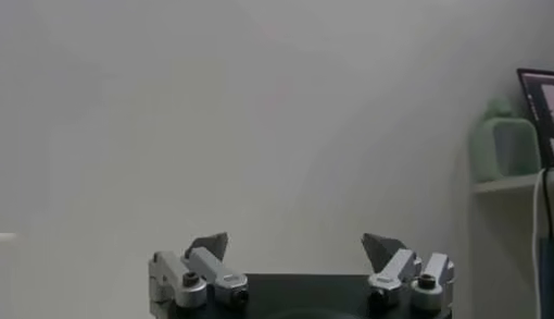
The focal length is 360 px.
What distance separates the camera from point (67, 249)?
56.4cm

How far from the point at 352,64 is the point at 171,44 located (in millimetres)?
353

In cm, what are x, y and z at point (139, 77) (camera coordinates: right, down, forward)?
(-24.2, -14.3, 62.5)

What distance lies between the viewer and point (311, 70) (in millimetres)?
694

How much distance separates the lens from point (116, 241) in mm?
581

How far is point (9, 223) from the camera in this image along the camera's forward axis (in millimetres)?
554

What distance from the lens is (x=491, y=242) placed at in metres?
0.722

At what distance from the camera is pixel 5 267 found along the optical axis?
0.543 m

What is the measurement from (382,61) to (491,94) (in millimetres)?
267

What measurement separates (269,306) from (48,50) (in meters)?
0.649

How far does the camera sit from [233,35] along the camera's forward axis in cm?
66.9

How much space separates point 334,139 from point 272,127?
0.123 metres

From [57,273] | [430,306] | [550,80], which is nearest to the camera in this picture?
[430,306]

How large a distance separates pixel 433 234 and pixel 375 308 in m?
0.626

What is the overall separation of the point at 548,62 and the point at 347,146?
56.1cm

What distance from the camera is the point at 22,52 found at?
595mm

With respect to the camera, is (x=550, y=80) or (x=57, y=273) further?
(x=550, y=80)

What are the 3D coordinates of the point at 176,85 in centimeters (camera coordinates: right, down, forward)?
(-17.9, -13.2, 63.6)

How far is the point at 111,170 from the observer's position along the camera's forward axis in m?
0.596

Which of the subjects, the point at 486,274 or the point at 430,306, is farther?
the point at 486,274

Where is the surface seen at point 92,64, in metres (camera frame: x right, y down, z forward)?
(-0.318, -0.163, 0.613)

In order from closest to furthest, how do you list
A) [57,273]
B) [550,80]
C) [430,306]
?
1. [430,306]
2. [57,273]
3. [550,80]

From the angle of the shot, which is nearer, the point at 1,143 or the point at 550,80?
the point at 1,143
